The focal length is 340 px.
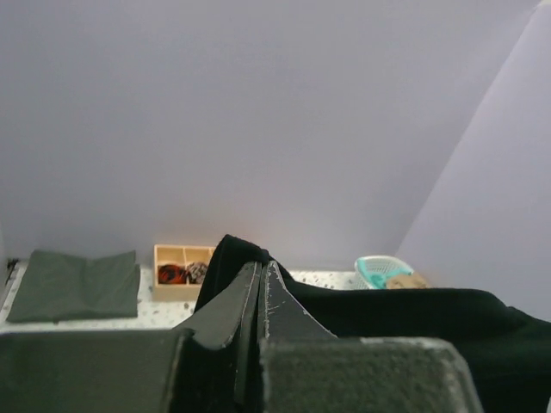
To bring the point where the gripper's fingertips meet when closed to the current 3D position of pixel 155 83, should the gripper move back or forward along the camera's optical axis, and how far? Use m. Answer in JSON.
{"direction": "forward", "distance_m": 0.557}

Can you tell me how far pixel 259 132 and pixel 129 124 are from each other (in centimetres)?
29.8

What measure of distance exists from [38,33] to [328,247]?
920 mm

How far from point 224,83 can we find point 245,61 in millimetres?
66

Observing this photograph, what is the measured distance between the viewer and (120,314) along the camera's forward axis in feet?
2.473

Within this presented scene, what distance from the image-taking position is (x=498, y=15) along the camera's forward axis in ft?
2.794

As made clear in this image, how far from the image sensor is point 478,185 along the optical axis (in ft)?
3.237

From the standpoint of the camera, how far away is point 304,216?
103.0 cm

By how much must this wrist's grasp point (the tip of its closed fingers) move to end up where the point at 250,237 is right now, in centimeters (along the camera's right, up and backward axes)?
(-8.3, -6.2, -86.8)

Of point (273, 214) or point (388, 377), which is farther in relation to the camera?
point (273, 214)

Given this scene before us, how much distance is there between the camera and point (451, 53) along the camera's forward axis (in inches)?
34.23

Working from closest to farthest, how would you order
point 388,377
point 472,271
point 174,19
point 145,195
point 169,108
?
1. point 388,377
2. point 174,19
3. point 169,108
4. point 145,195
5. point 472,271

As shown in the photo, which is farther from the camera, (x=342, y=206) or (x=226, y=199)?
(x=342, y=206)

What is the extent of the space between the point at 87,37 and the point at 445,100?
2.930 feet

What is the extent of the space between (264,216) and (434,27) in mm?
654

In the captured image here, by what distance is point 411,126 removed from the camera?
37.90 inches

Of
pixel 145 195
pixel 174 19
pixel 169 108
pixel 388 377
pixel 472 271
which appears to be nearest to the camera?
pixel 388 377

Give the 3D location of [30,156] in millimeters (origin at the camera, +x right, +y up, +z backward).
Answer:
(-533, 113, -706)

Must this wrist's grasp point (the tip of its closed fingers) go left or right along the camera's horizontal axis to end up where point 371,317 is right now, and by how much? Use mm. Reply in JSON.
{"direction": "right", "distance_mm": 80}

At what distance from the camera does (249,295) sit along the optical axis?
0.319 ft

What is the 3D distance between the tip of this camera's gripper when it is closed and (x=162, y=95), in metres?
0.681

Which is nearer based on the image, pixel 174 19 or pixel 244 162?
pixel 174 19

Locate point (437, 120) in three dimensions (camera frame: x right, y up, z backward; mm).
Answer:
(460, 262, -977)

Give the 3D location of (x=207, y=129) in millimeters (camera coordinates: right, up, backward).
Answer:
(-175, 189, -793)

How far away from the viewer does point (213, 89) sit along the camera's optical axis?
747 millimetres

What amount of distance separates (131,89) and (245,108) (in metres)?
0.250

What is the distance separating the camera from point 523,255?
2.829 ft
